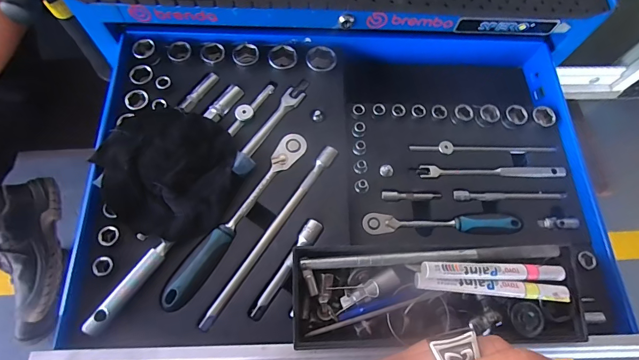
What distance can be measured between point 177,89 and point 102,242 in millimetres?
206

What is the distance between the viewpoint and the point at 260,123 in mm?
449

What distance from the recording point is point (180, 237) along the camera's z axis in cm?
39.0

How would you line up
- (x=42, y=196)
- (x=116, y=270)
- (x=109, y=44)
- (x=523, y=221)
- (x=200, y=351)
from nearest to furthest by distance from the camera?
(x=200, y=351), (x=116, y=270), (x=523, y=221), (x=109, y=44), (x=42, y=196)

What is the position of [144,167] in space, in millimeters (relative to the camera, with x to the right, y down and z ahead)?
(-198, -14, 402)

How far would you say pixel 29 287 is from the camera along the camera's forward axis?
713 millimetres

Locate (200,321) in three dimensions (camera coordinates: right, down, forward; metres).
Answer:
(-0.123, 0.146, 0.369)

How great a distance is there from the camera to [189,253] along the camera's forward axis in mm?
392

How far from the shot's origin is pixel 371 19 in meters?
0.446

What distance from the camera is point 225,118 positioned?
1.465 feet

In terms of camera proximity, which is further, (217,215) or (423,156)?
(423,156)

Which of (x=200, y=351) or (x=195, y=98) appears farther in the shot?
(x=195, y=98)

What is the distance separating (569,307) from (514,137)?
0.219 metres

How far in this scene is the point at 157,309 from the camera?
0.371 meters

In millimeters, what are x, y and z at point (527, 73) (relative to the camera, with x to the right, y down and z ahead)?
(313, -161, 534)

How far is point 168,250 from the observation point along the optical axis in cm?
38.5

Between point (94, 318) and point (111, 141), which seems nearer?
point (94, 318)

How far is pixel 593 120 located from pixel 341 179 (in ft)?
5.671

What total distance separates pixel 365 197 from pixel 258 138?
5.91 inches

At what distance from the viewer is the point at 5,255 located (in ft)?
2.347

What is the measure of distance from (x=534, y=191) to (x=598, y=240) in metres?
0.085

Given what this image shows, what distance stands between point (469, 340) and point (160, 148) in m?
0.387

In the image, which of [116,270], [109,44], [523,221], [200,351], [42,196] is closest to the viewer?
[200,351]
